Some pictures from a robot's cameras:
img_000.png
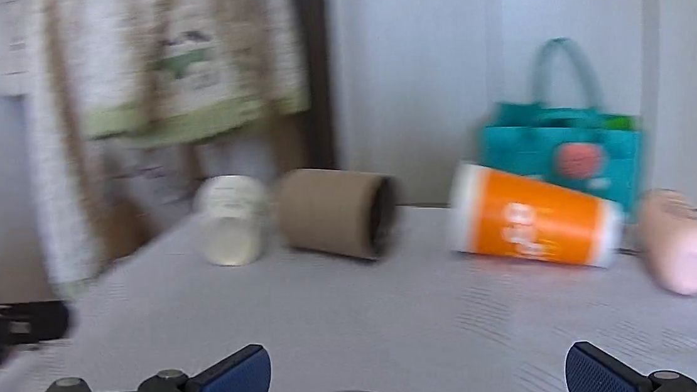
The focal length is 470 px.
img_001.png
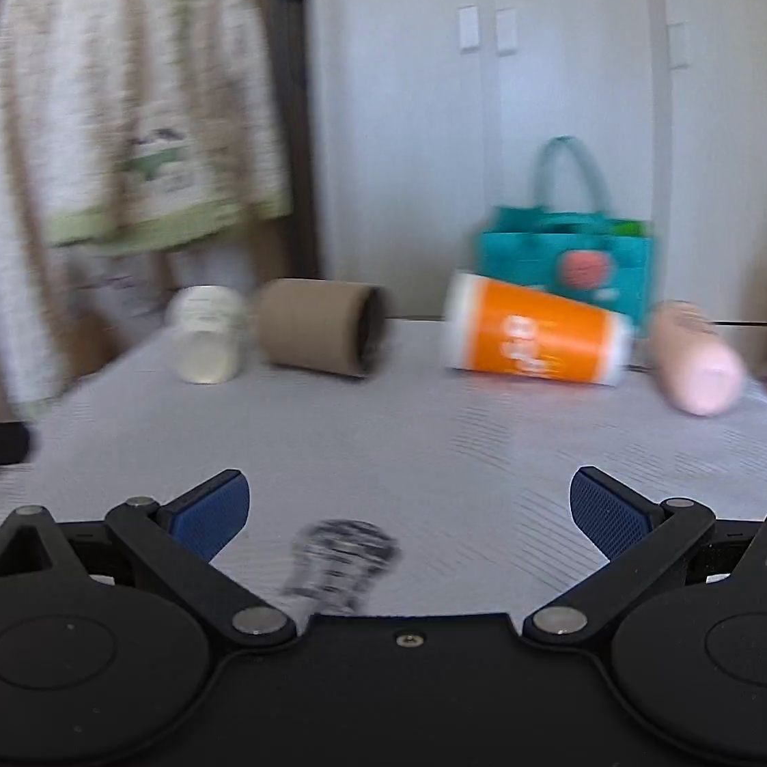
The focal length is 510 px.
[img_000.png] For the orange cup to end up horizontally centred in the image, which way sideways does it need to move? left
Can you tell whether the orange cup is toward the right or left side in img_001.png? right
